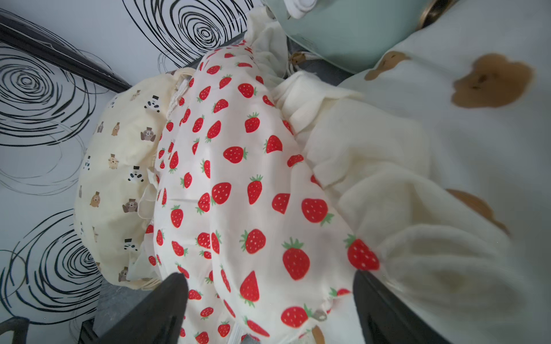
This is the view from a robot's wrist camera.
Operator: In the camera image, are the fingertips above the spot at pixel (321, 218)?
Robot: No
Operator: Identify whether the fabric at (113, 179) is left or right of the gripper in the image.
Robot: Left
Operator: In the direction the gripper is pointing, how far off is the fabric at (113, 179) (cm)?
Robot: 28.1 cm
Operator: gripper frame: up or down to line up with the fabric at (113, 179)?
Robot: Down
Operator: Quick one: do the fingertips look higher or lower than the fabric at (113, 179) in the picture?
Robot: Lower
